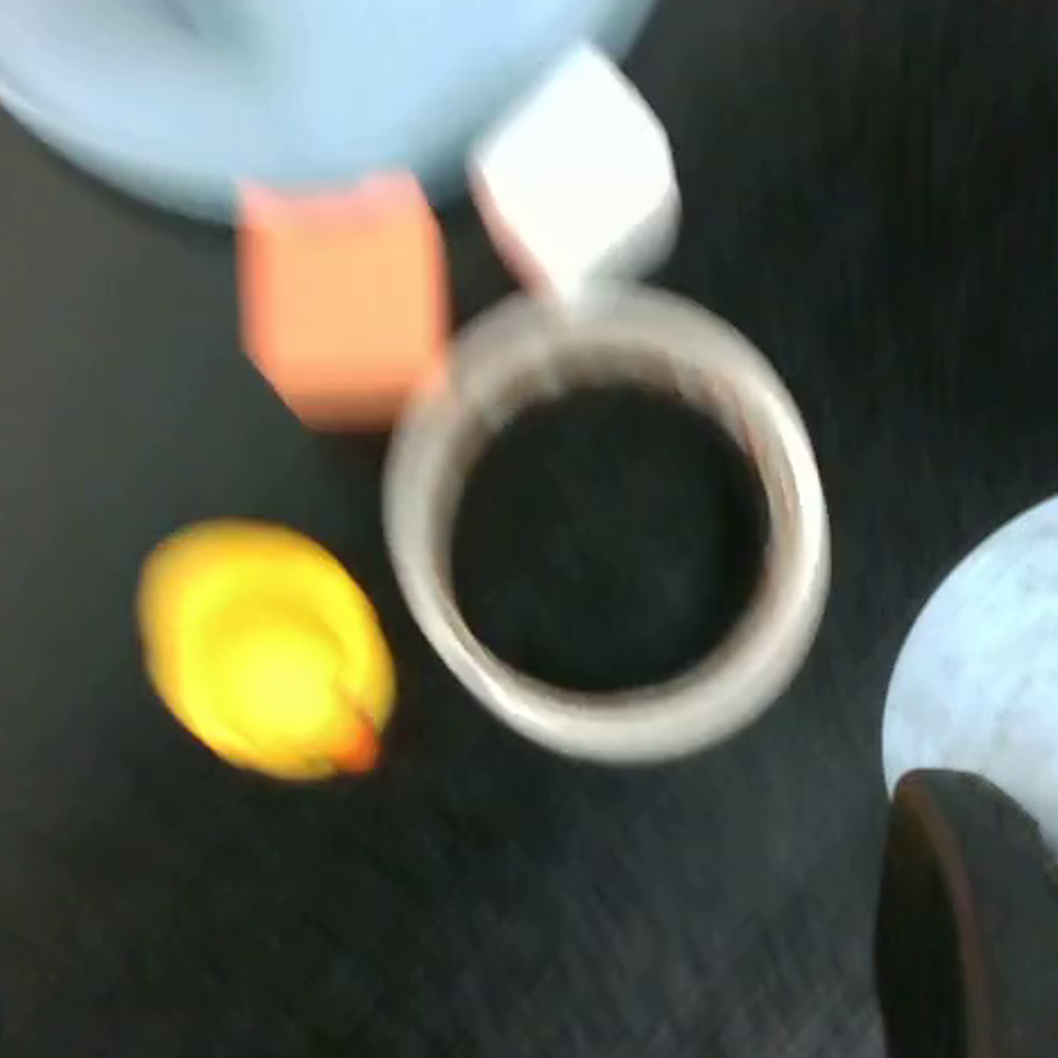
### depth of the orange block at (340,297)
Measure in inches. Number only.
11.8

### Check whether the width of the tape roll at (608,551) is under 7.8 inches.
yes

### Give me the range from the camera to the yellow duck at (268,653). Measure in inches. Number only.
11.7

### What's the depth to the tape roll at (608,551) in inches? Number only.
12.6

